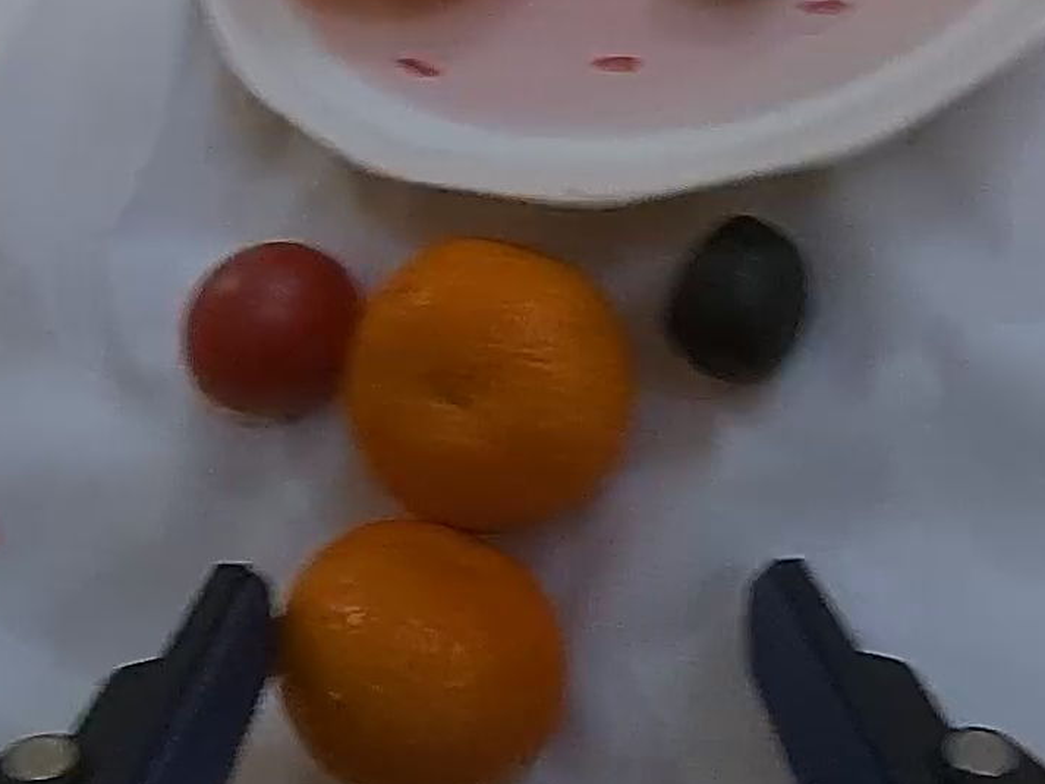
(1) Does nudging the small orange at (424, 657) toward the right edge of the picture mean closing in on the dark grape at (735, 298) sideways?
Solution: yes
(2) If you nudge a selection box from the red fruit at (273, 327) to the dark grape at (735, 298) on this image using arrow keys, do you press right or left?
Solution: right
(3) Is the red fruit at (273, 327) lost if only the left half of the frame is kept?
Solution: no
